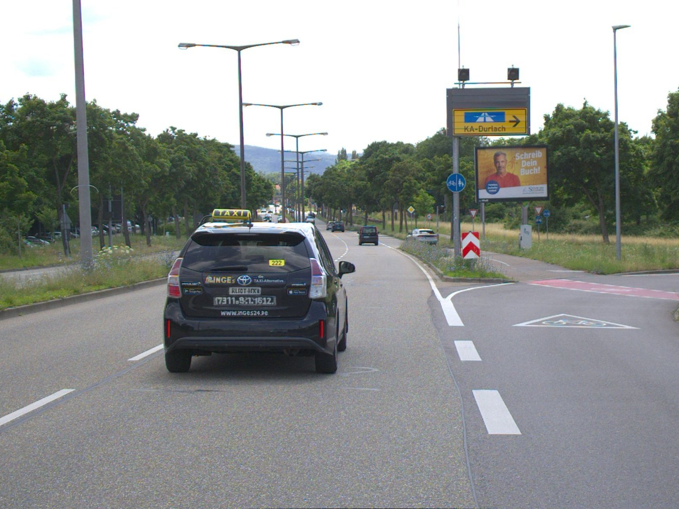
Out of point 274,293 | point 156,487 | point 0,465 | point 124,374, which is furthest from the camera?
point 124,374

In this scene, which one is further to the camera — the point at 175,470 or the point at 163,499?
the point at 175,470

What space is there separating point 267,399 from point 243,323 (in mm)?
1207

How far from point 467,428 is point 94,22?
24301mm

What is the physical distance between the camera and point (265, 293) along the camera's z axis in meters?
13.6

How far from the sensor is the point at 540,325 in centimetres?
2235

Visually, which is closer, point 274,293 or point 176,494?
point 176,494

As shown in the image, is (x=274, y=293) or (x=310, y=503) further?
(x=274, y=293)

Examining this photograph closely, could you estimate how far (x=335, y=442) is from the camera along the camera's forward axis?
10030 millimetres

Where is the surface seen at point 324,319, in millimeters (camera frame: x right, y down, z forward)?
(-139, 598, 13542)

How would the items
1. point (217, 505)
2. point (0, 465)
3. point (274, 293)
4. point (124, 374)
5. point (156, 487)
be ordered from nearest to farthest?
1. point (217, 505)
2. point (156, 487)
3. point (0, 465)
4. point (274, 293)
5. point (124, 374)

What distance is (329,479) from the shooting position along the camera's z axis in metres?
8.56

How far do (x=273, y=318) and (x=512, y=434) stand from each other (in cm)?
364

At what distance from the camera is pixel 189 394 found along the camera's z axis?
508 inches

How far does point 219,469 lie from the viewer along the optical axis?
8.93 metres

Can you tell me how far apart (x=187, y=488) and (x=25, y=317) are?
15201 millimetres

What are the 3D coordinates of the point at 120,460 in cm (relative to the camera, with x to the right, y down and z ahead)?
(-138, 130, 923)

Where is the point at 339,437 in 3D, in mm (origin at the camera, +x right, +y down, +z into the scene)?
(1, 1298, 10358)

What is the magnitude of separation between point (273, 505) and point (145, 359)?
27.7 feet

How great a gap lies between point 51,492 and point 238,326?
5491 millimetres

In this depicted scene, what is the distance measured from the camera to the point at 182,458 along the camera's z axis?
933 cm

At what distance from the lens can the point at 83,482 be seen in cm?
849

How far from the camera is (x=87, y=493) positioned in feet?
26.6
